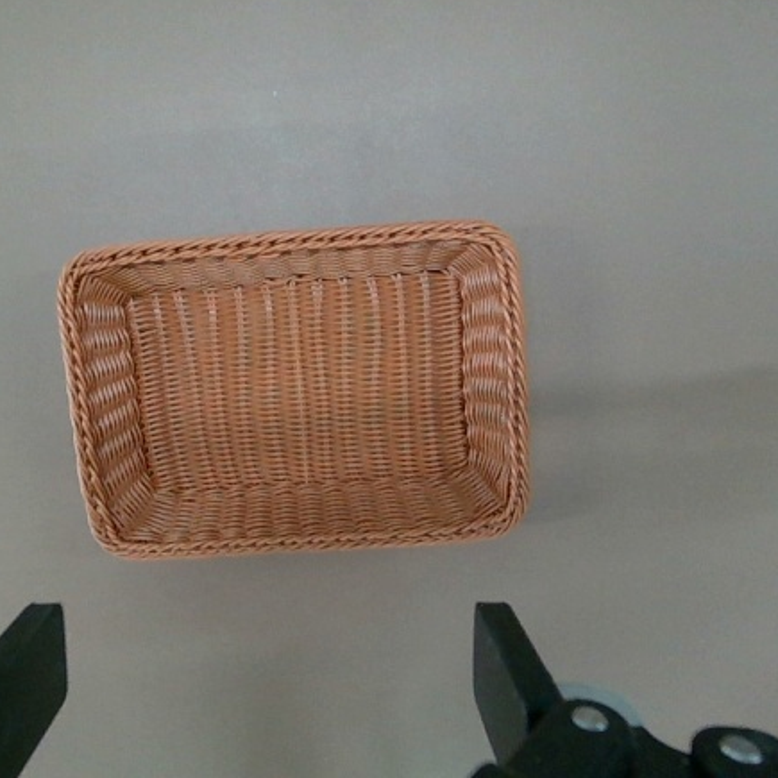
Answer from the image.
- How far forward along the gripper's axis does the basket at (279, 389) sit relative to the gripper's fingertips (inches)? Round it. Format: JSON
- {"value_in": 16}
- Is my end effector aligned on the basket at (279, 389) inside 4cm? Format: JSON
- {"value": true}
